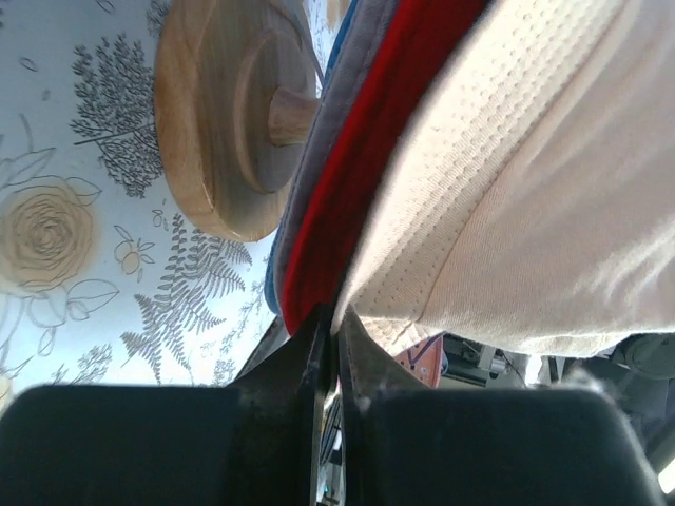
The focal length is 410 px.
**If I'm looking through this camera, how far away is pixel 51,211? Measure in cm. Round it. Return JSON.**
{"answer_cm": 14}

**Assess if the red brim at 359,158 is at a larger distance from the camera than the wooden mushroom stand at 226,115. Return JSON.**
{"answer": false}

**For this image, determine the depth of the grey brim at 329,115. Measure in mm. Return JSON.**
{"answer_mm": 126}

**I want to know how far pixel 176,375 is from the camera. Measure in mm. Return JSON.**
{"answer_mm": 240}

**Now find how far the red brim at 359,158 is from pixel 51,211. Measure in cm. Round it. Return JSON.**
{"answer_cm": 11}

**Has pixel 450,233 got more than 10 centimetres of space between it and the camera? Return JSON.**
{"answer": true}

